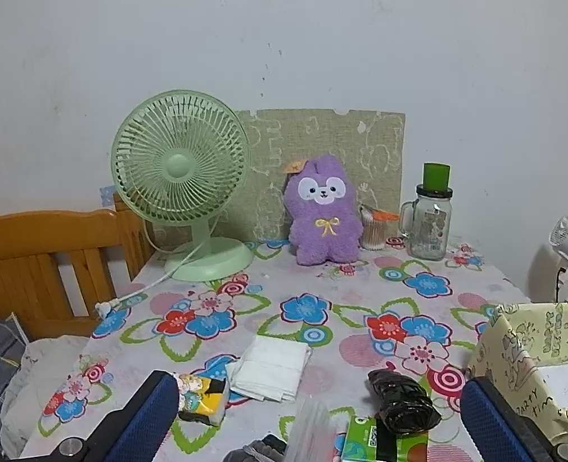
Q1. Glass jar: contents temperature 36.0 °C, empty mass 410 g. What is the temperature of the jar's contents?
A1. The jar's contents are at 36.0 °C.

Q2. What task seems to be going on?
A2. The gripper seems to be about to pick up or sort small items on the table.

Q3. Taking the black crumpled bag at (401,400) as the closer one, how much farther is the yellow packet at (202,397)?
A3. 54 millimeters

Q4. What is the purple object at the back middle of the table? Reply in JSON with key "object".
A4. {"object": "plush toy"}

Q5. Let me know the depth of the point at (373,234).
A5. 695 millimeters

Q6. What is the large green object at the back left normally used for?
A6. Blowing air to cool people

